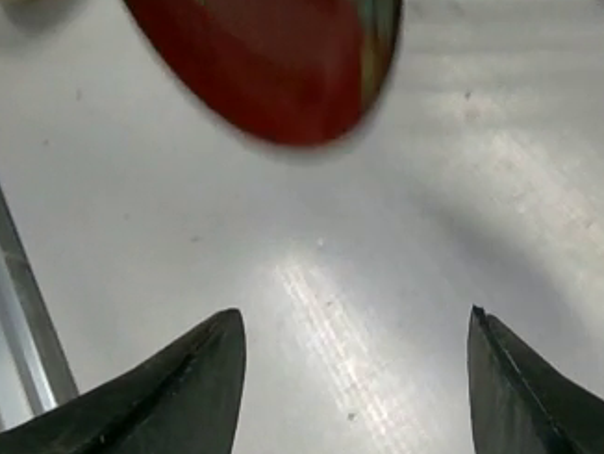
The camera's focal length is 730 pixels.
* **depth to the point at (x=486, y=121):** 37.4 centimeters
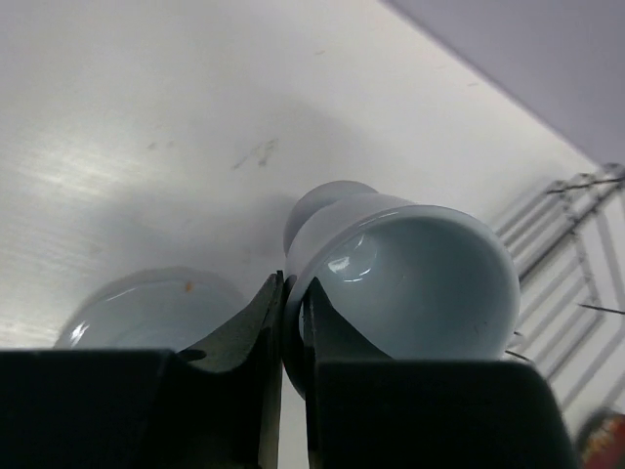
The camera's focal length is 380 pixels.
* **depth to the point at (x=556, y=250):** 47.5 centimeters
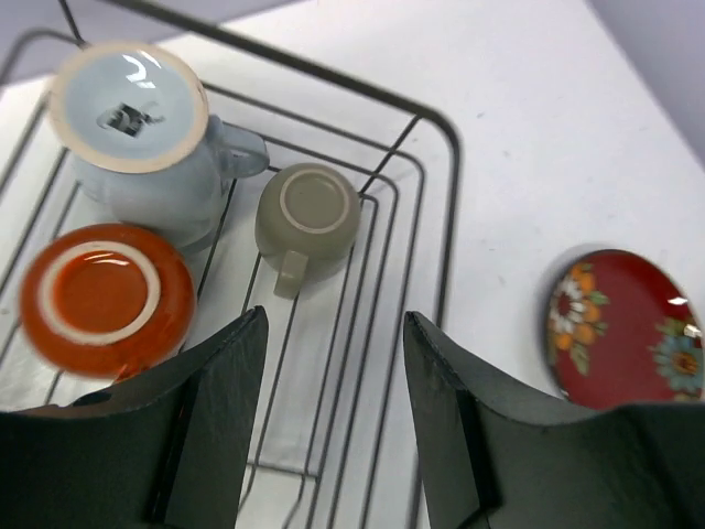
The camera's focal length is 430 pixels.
* **depth to the point at (x=194, y=160):** 21.7 centimeters
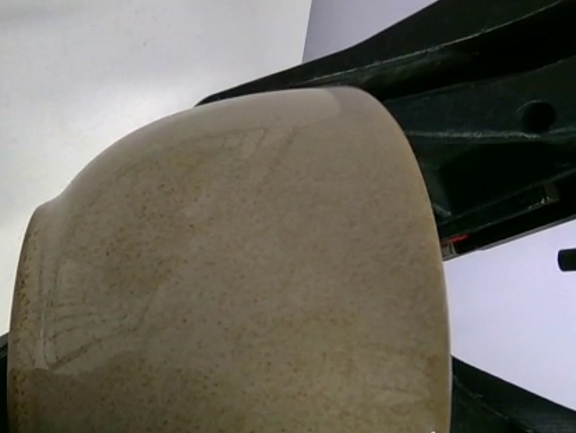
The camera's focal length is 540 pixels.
* **depth to the point at (x=109, y=217):** 8.7 centimeters
